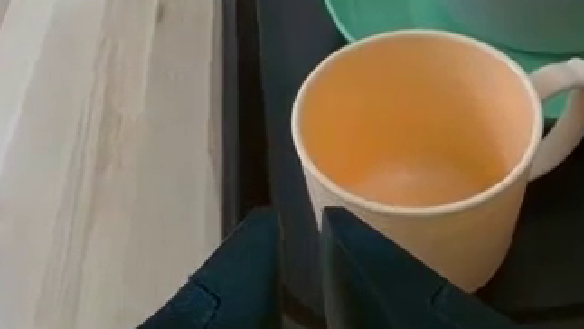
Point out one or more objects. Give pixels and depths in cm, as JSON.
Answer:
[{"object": "cup", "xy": [422, 152], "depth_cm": 26.9}]

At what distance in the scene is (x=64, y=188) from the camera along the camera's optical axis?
335 mm

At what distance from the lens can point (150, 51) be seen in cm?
39.7

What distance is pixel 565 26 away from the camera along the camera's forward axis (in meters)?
0.277

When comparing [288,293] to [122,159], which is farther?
[122,159]

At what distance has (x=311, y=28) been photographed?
37.6cm

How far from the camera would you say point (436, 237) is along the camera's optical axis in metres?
0.202

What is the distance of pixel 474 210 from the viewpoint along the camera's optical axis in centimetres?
19.3

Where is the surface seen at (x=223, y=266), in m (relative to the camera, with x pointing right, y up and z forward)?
(-0.009, -0.014, 0.080)

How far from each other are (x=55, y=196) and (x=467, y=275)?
229mm

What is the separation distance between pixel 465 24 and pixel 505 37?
0.085 ft

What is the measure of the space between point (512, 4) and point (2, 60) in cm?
35.3

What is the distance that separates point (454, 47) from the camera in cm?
22.9

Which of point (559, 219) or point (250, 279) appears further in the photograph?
point (559, 219)

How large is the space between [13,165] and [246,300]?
0.330 meters

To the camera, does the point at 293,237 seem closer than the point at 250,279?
No

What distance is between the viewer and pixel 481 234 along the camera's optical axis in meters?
0.209

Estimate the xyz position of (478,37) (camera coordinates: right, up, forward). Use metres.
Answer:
(0.100, 0.069, 0.321)
